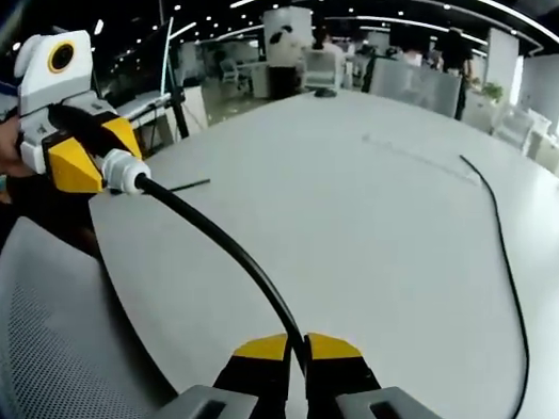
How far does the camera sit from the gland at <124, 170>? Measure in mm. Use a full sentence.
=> Along the camera's viewing axis, the gland at <124, 170> is 94 millimeters out.
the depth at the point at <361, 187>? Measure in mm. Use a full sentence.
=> Seen from the camera, the point at <361, 187> lies at a depth of 356 millimeters.
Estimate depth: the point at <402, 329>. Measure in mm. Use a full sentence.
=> The camera is separated from the point at <402, 329> by 173 millimeters.
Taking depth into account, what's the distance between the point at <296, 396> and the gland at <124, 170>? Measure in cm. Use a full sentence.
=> The vector from the point at <296, 396> to the gland at <124, 170> has a length of 20.4 centimeters.
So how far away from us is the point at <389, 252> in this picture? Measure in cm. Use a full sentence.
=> The point at <389, 252> sits 24.9 centimeters from the camera.
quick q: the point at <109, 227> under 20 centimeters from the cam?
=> No
